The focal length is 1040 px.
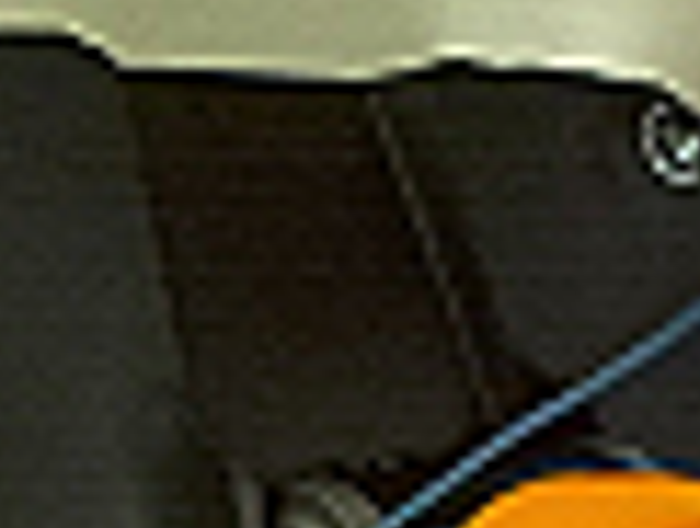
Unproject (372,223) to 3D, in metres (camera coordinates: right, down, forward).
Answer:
(0.012, -0.022, 0.599)

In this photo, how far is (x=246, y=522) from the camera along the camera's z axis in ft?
1.29

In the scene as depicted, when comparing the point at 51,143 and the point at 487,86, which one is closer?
the point at 51,143

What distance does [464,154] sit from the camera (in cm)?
60.7

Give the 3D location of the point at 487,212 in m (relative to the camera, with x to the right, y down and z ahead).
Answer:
(0.076, -0.028, 0.597)

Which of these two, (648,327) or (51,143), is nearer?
(51,143)

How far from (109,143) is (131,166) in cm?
1.5

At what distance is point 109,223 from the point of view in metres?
0.47

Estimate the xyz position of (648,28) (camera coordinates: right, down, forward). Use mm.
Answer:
(316, -248, 1166)

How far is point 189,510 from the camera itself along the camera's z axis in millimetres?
414

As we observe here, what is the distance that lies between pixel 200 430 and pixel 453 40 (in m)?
0.68

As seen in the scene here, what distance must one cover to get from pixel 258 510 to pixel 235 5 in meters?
0.60

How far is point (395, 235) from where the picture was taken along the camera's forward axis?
60.3cm

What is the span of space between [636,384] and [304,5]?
0.50 metres

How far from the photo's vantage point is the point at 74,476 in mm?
415

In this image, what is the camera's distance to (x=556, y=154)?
0.64 metres

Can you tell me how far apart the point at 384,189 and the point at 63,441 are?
0.27 meters

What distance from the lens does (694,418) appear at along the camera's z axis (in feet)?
2.00

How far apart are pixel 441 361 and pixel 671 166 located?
219 millimetres

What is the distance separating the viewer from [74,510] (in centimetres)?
40.9
